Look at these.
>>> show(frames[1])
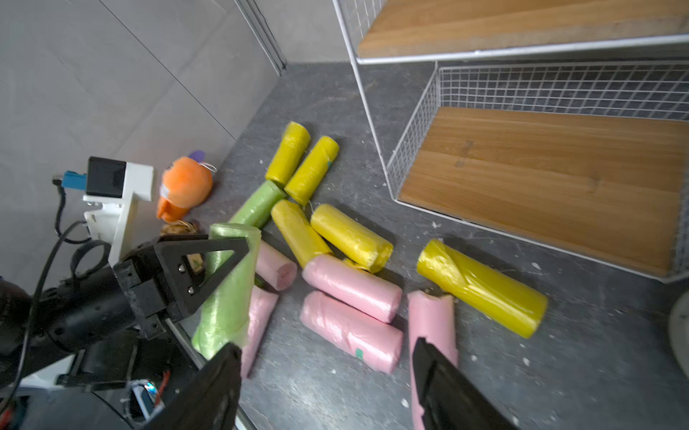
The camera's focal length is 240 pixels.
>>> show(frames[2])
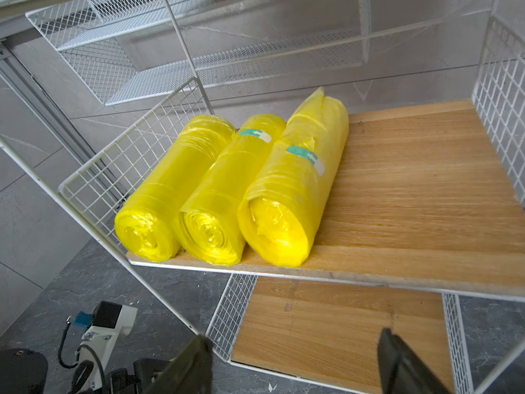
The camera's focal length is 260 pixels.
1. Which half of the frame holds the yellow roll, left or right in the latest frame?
left
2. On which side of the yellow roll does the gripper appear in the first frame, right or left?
left
